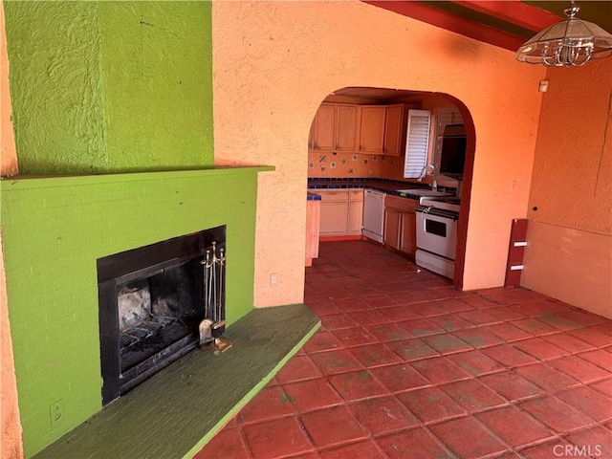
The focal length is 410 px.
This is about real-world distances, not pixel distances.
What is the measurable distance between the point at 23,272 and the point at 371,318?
2787 mm

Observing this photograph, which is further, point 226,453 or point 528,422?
point 528,422

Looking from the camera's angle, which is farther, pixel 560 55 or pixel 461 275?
pixel 461 275

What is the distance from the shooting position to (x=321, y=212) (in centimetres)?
657

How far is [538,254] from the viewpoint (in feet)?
15.0

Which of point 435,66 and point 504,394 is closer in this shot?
point 504,394

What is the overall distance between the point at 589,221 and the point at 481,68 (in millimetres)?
1856

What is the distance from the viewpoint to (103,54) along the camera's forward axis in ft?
6.64

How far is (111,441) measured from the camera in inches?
77.7

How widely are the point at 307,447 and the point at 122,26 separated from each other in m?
2.38

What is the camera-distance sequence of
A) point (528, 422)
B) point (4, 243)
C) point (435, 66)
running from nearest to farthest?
point (4, 243), point (528, 422), point (435, 66)

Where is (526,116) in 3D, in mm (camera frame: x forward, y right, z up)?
(4445, 2382, 1224)

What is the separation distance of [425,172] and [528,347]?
3.75m

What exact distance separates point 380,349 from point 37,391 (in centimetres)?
225

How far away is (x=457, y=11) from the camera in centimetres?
354

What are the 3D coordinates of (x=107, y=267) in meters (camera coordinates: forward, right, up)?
(2.12, -1.02, -0.19)

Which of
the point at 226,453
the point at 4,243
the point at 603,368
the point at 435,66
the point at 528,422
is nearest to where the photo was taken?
the point at 4,243

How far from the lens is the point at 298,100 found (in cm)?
345

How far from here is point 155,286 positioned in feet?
10.1

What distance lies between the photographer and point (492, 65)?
4.20m

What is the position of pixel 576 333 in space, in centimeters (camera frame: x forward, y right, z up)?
(361, 237, -91)

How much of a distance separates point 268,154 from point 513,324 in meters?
2.68

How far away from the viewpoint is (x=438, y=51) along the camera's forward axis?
3926 millimetres
